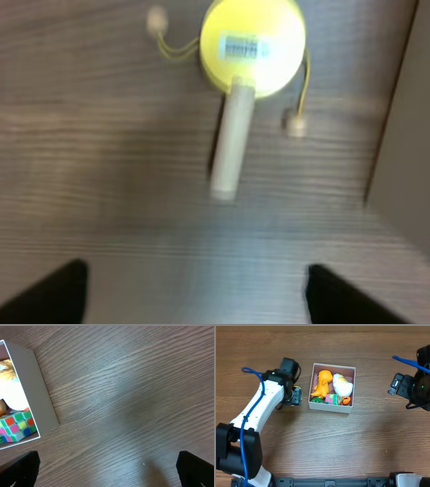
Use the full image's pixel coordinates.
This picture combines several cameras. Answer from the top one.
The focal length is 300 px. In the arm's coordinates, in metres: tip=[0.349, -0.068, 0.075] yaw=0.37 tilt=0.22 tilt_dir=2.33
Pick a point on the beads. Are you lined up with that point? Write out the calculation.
Beads: at (297, 124)
Spot straight below the gripper: (209, 190)
Offset right in the picture: about 0.046 m
Offset up in the picture: about 0.039 m
Picture right, in the arm's axes = (cos(yaw), sin(yaw)) = (cos(0.37), sin(0.37)) = (0.932, 0.362)
Picture up, in the arm's axes = (-sin(yaw), cos(yaw)) = (-0.362, 0.932)
Move = offset right * picture right + offset up * picture up = 0.046 * (0.932, 0.362) + 0.039 * (-0.362, 0.932) = (0.029, 0.053) m
Target = tip + move = (0.349, -0.068) + (0.029, 0.053) = (0.378, -0.015) m
Length of the move = sqrt(0.029^2 + 0.053^2) = 0.060 m
Lined up (within 0.02 m)? 0.060 >= 0.02, so no
